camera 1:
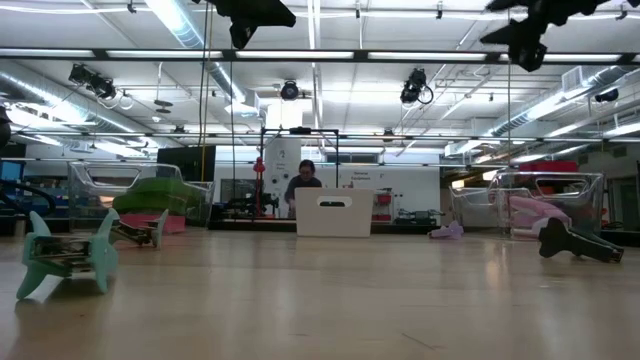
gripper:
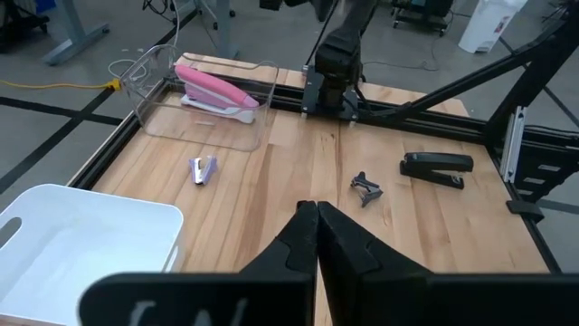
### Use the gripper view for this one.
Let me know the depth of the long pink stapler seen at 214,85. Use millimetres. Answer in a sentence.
Looking through the camera, the long pink stapler seen at 214,85 is about 574 mm away.

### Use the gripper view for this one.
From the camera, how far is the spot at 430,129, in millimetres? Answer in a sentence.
Judging by eye, the spot at 430,129 is 650 mm from the camera.

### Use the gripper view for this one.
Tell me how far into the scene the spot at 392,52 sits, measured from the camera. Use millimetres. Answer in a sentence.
The range from the camera to the spot at 392,52 is 2948 mm.

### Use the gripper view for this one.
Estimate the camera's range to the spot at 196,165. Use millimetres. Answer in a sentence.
The spot at 196,165 is at a depth of 495 mm.

